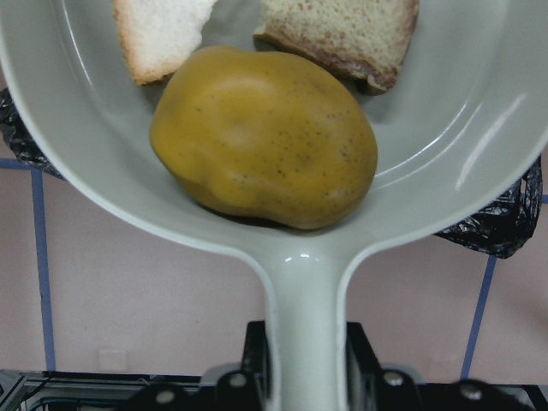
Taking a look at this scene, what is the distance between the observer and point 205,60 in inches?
5.59

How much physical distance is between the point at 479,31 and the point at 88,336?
44.9 cm

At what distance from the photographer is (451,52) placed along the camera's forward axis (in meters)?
0.184

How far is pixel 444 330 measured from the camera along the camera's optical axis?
460 millimetres

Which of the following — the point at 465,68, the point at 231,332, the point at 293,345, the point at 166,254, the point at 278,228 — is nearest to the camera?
the point at 293,345

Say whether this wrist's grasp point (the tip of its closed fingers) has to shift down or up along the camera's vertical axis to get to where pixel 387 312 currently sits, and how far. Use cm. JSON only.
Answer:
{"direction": "down", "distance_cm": 6.3}

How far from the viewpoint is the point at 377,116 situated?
19.3cm

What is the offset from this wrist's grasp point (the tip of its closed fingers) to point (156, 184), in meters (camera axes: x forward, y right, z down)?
(0.007, -0.062, -0.066)

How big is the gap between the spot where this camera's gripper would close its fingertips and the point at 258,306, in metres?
0.283

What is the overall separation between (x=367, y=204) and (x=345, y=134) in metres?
0.044

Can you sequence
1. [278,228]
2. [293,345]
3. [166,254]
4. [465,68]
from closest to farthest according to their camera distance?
[293,345] < [278,228] < [465,68] < [166,254]

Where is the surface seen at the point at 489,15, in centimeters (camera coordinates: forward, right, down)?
(17.5, 9.5, -8.4)

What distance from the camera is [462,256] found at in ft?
1.434

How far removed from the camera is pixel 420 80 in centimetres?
19.0

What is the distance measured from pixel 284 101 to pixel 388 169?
7.6 centimetres

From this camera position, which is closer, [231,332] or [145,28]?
[145,28]

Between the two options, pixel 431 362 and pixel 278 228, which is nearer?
pixel 278 228

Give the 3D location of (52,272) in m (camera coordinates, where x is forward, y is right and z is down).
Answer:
(0.412, -0.231, 0.070)

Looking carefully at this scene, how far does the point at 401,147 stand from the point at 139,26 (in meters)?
0.129

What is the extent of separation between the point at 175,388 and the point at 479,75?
17.4cm

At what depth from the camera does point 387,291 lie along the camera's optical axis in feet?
1.451

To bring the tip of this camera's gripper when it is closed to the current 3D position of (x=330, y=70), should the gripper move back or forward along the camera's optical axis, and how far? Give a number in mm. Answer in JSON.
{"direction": "forward", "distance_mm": 19}

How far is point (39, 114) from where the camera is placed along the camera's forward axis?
0.448ft

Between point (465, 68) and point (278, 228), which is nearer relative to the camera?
point (278, 228)

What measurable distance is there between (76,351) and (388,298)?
13.75 inches

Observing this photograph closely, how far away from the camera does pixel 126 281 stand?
419 millimetres

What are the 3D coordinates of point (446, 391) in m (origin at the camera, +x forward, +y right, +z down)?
(0.109, 0.047, 0.051)
